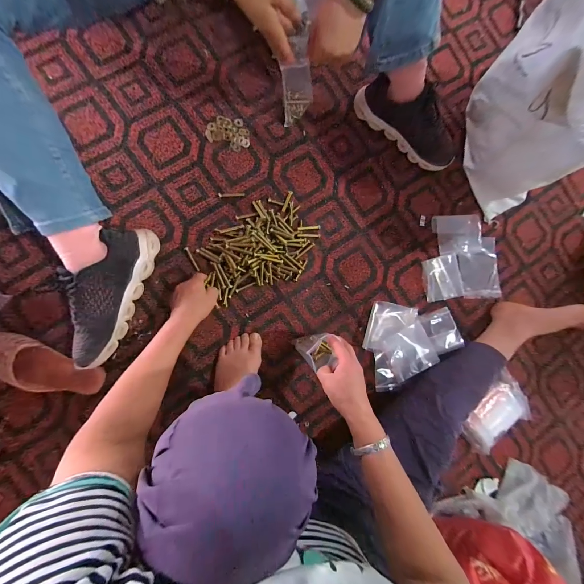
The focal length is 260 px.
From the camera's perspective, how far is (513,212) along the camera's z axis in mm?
647

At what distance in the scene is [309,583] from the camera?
20.2cm

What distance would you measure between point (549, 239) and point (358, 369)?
66.8 cm

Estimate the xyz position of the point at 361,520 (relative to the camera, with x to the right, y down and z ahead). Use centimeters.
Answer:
(11.2, 36.9, 42.4)

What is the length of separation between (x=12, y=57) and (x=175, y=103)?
0.813 ft

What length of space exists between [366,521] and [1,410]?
0.67m

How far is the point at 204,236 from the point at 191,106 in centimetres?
27.1

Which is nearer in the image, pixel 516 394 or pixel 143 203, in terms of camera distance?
pixel 143 203

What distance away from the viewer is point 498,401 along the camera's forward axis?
593mm

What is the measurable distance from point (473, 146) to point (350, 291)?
436 millimetres

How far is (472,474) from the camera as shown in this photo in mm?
621

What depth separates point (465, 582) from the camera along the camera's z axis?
0.946 ft

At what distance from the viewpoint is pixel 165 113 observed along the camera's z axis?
1.777 ft

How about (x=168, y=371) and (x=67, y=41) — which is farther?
(x=67, y=41)

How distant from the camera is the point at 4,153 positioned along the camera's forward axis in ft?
1.17

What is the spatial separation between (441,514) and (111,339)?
0.79m

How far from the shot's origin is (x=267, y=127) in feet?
1.87

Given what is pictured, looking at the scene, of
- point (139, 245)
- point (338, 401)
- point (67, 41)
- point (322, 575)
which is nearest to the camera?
point (322, 575)

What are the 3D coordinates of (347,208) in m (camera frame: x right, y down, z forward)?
(0.125, -0.190, 0.593)

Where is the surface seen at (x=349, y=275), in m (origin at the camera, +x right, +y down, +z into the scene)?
(0.127, -0.036, 0.586)

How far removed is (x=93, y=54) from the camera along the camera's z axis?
20.80 inches

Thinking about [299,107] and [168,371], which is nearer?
[168,371]

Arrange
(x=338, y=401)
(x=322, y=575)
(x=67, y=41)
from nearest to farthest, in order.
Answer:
(x=322, y=575), (x=338, y=401), (x=67, y=41)
